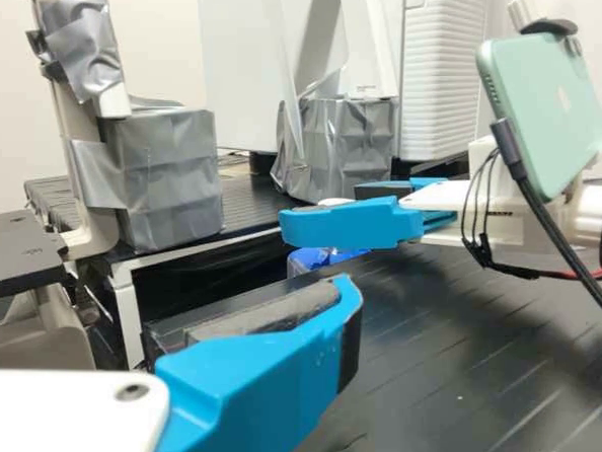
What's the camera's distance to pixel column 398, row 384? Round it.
~20 cm.
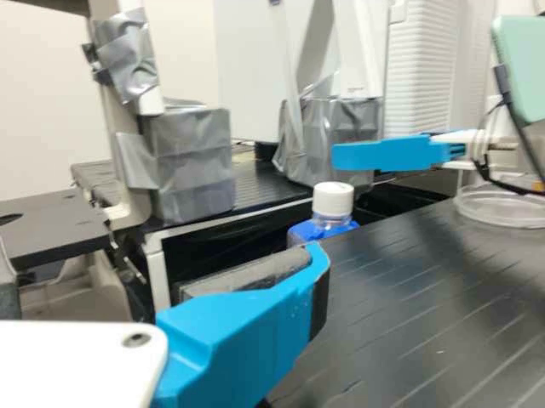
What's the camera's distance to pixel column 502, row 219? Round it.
~36 cm.
